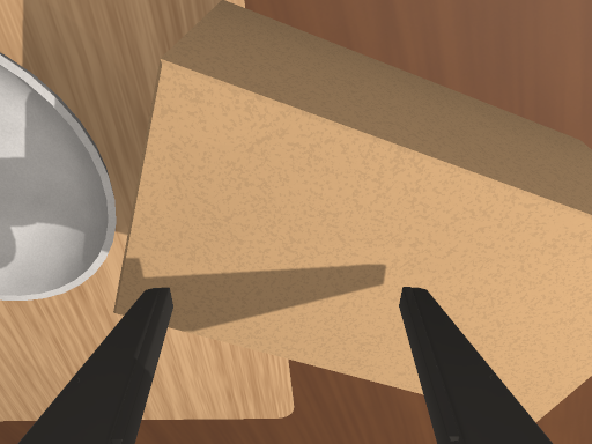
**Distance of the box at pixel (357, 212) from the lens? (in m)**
Approximately 0.109 m.

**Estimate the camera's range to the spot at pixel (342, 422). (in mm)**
Around 292 mm.

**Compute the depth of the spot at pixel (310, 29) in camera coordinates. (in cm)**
It's about 15.9 cm away.

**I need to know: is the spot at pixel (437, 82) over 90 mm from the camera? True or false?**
true

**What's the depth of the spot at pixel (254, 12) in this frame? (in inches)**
Somewhere near 6.1 in.

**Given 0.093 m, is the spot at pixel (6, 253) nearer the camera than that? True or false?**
false

